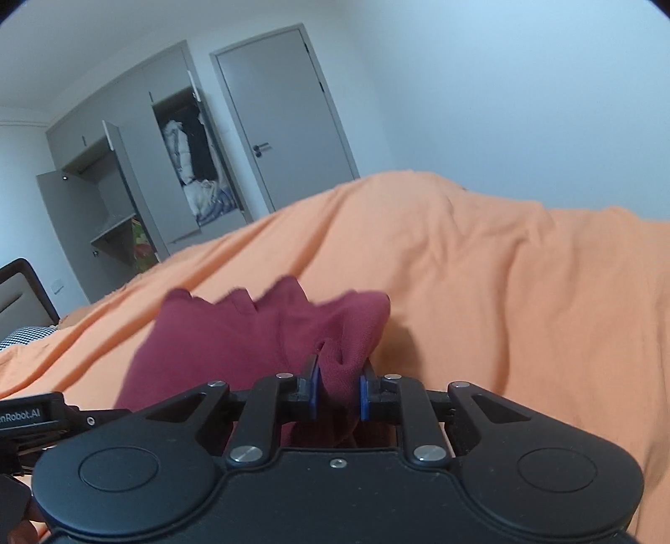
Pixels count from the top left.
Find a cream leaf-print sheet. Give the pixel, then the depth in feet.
I can't spot any cream leaf-print sheet.
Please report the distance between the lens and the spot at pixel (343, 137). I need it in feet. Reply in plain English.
The distance from the camera to the spot at pixel (343, 137) is 8.7 ft.
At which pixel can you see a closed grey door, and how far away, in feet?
(288, 116), 8.2 ft
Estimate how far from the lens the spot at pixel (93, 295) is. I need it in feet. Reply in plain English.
From where the picture was taken, the spot at pixel (93, 295) is about 7.8 ft away.
